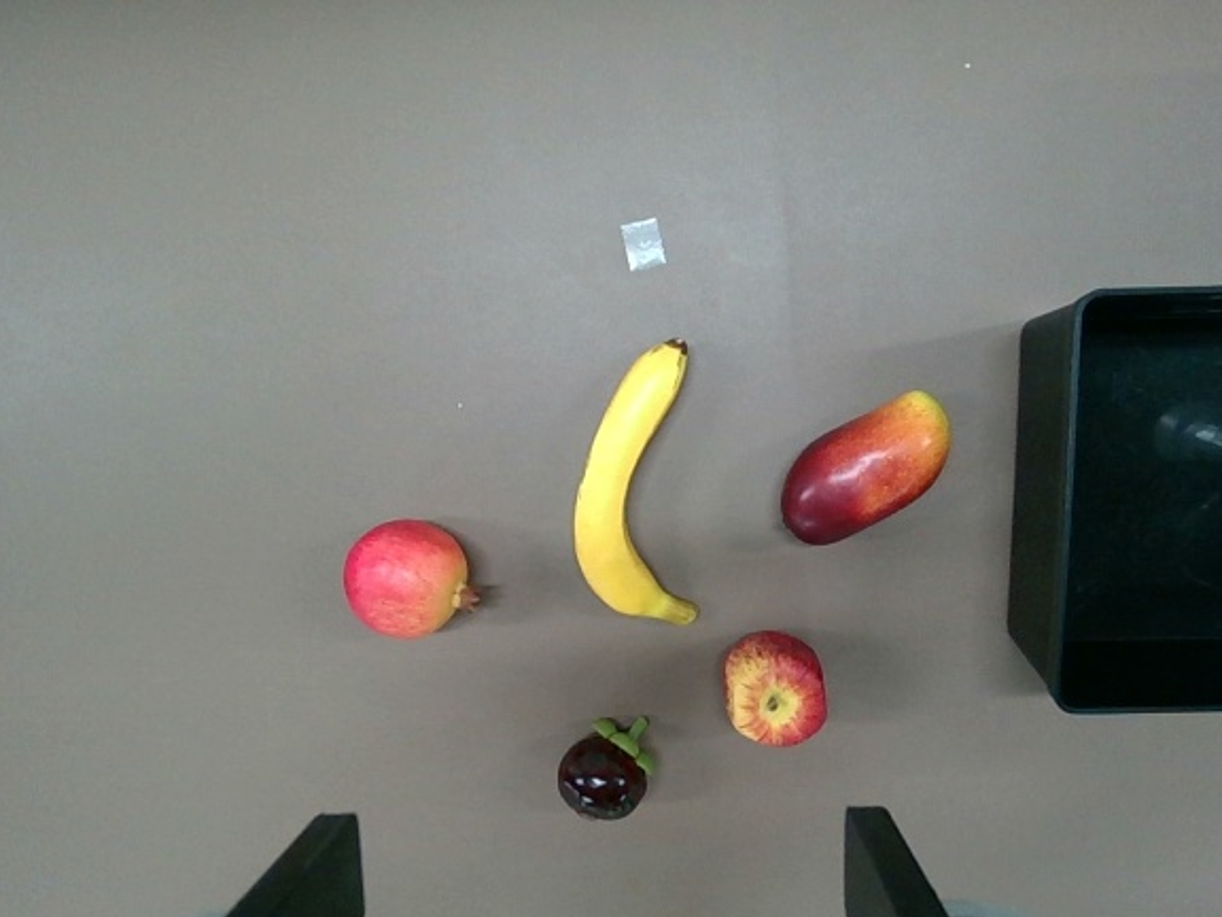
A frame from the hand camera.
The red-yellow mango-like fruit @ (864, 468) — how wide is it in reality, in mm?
61 millimetres
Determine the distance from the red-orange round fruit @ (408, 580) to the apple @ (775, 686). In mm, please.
240 millimetres
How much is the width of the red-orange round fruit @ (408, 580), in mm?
79 millimetres
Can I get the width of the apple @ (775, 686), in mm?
63 millimetres
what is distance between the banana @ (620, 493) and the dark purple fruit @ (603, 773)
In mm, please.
187 millimetres
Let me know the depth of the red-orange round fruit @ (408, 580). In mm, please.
514 millimetres
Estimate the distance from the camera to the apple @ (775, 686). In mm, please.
520 millimetres
